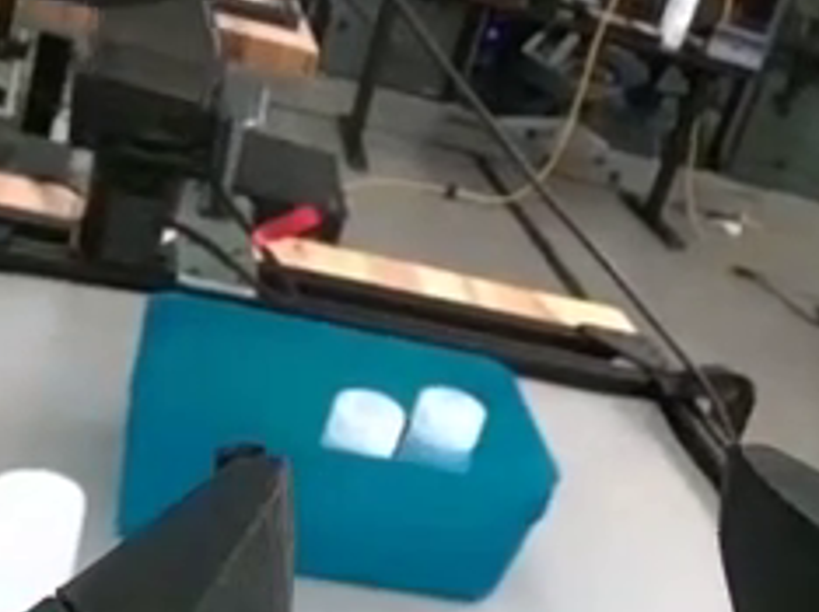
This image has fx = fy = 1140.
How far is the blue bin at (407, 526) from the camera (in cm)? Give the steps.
Actual span ≈ 18.2 cm
Opposite edges: (132, 408), (549, 499)
Apparent span = √((549 - 132)² + (499 - 408)²) = 427 px
Distance = focal length · actual span / apparent span = 1140 · 18.2 / 427 = 48.6 cm
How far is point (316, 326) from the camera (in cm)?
58.0
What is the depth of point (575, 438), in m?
0.74
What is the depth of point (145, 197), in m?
0.69
